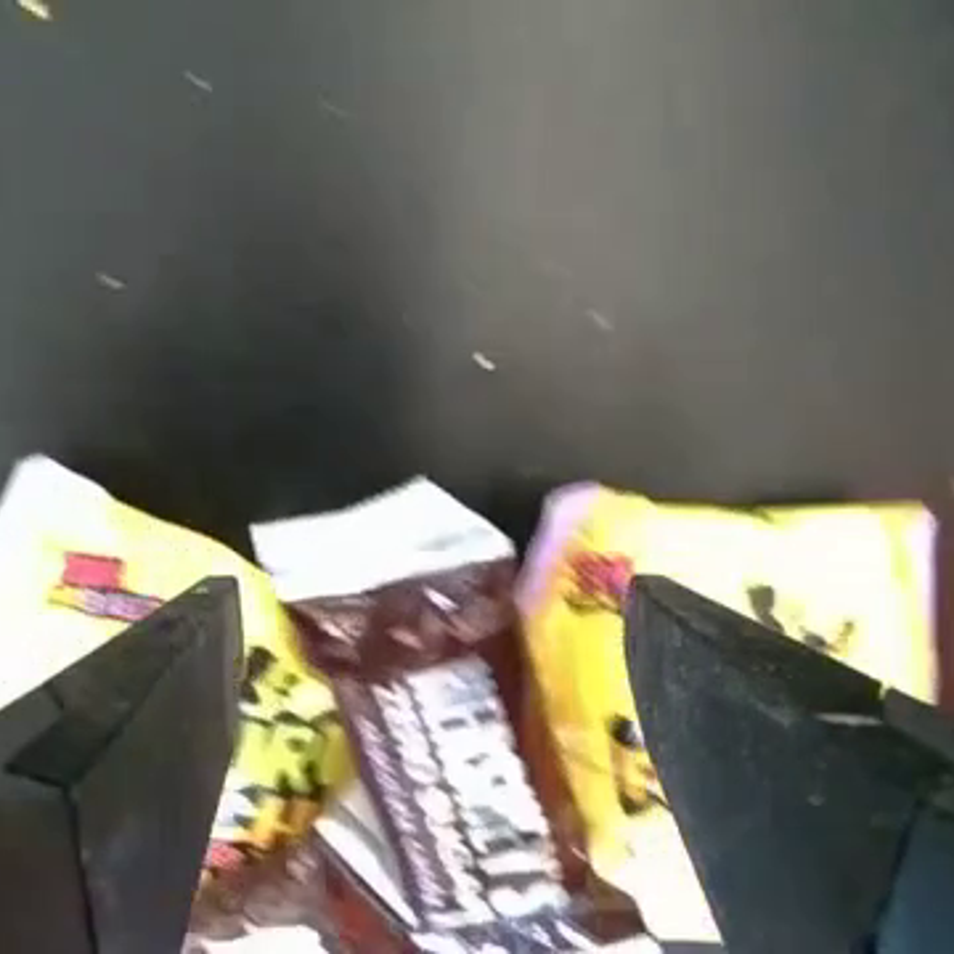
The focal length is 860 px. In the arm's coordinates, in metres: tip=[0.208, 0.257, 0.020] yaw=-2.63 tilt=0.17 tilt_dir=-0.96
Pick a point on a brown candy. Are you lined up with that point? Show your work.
Brown candy: pixel (446, 730)
Where the gripper would land: (435, 593)
Offset right in the picture ≈ 0.002 m
Offset up in the picture ≈ -0.019 m
Picture right, in the arm's axes = (cos(yaw), sin(yaw)) = (cos(-2.63), sin(-2.63)) = (-0.872, -0.490)
Picture up, in the arm's axes = (-sin(yaw), cos(yaw)) = (0.490, -0.872)
Move = offset right · picture right + offset up · picture up = 0.002 · (-0.872, -0.490) + (-0.019) · (0.490, -0.872) = (-0.011, 0.016) m
Goal = tip + move = (0.208, 0.257) + (-0.011, 0.016) = (0.197, 0.273) m
Distance to move = √((-0.011)² + 0.016²) = 0.019 m
Lined up (within 0.02 m)? 0.019 < 0.02, so yes
